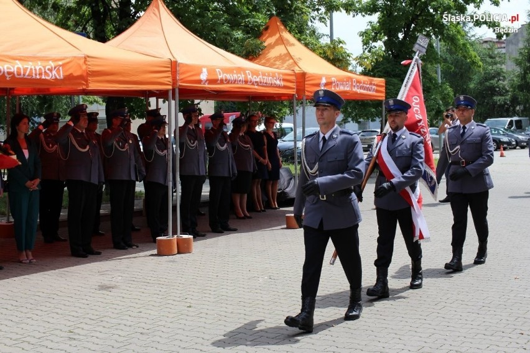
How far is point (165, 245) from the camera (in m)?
10.188
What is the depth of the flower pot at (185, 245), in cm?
1035.2
